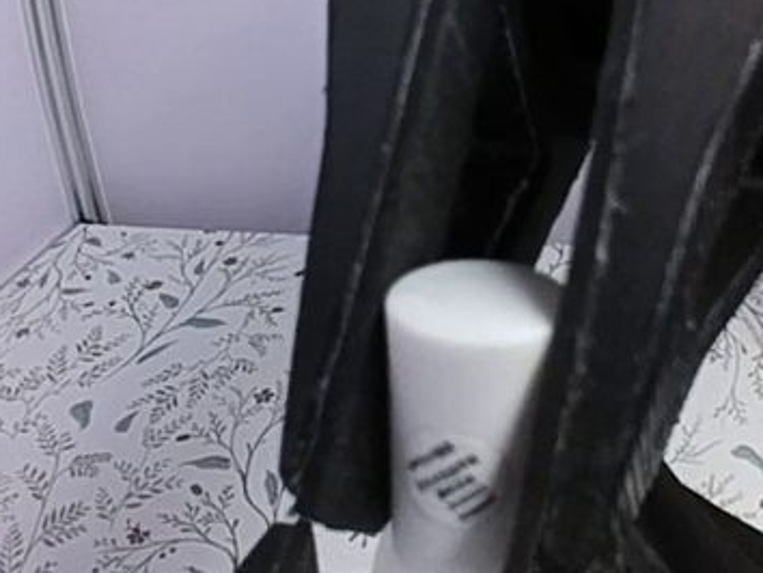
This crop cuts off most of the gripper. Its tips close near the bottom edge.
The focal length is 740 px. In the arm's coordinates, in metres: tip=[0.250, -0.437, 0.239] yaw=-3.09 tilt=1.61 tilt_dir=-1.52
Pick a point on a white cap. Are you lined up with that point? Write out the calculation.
White cap: pixel (470, 324)
Spot straight below the gripper: (450, 555)
Error right in the image ≈ 0.005 m
Error up in the image ≈ -0.018 m (measured parallel to the ground, though from here the point appears above the landing spot)
Image right, in the arm's axes = (cos(yaw), sin(yaw)) = (cos(-3.09), sin(-3.09)) = (-0.999, -0.052)
Image up, in the arm's axes = (-sin(yaw), cos(yaw)) = (0.052, -0.999)
Move = error right × image right + error up × image up = 0.005 × (-0.999, -0.052) + (-0.018) × (0.052, -0.999) = (-0.006, 0.018) m
New position = tip + move = (0.250, -0.437) + (-0.006, 0.018) = (0.244, -0.419) m
Length of the move = √((-0.006)² + 0.018²) = 0.019 m
Lined up (within 0.02 m)? 0.019 < 0.02, so yes
